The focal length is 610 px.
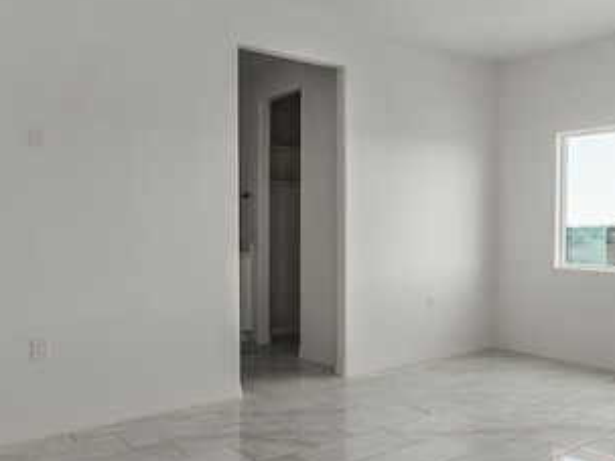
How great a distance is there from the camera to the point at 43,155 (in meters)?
3.64

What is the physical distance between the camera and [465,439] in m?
3.37

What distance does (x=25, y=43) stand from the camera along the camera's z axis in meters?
3.58

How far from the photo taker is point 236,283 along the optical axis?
4.29m

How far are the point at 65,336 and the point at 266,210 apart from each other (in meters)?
2.85

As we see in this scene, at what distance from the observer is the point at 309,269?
5.49 metres

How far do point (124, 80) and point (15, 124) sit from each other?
666mm

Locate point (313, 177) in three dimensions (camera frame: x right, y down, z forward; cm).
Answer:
(8, -47, 540)

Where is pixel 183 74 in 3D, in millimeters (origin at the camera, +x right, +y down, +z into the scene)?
(-772, -1011, 4075)

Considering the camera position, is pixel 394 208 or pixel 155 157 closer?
pixel 155 157

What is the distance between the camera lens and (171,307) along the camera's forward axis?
405cm

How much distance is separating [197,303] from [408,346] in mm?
1981

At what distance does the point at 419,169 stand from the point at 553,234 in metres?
1.35

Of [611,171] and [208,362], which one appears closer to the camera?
[208,362]

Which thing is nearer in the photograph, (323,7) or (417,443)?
(417,443)

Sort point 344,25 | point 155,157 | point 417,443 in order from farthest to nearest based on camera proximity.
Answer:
point 344,25, point 155,157, point 417,443

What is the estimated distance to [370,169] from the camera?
16.3 ft

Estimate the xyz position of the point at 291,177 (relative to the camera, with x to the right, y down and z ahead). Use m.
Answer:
(-0.14, -0.59, 6.90)

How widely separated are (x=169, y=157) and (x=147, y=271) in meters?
0.73

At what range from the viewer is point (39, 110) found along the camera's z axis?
3.62 m

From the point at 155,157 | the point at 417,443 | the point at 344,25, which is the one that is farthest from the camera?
the point at 344,25

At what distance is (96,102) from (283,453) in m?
2.28

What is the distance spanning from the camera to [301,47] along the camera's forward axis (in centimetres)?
454
